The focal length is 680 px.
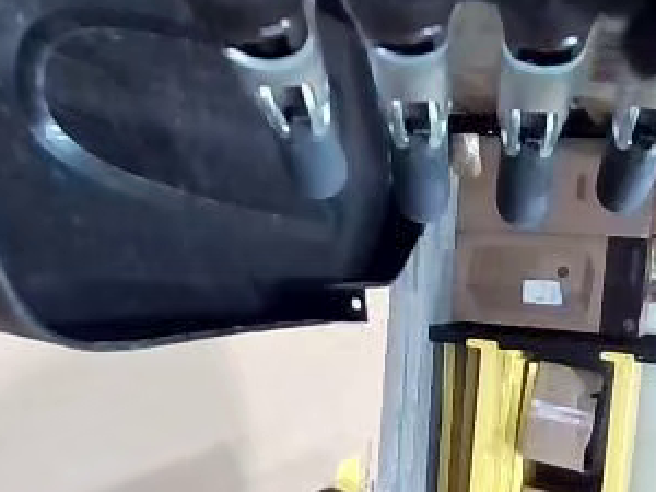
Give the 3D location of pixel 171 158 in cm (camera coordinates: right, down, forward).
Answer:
(-5.5, -3.0, 28.4)

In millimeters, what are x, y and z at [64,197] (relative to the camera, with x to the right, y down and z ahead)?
(-80, -12, 246)

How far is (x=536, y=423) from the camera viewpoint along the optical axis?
1.57 meters

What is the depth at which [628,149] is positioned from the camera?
7.64 inches

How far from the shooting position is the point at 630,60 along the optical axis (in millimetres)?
73

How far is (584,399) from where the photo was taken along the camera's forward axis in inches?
59.71

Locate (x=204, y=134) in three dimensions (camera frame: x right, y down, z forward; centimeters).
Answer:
(-4.5, -4.0, 29.5)

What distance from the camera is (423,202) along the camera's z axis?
0.23 m

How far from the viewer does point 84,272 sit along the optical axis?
0.25m

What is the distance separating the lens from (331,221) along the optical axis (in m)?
0.38

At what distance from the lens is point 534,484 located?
5.427 ft

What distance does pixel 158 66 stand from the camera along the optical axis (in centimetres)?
27.1
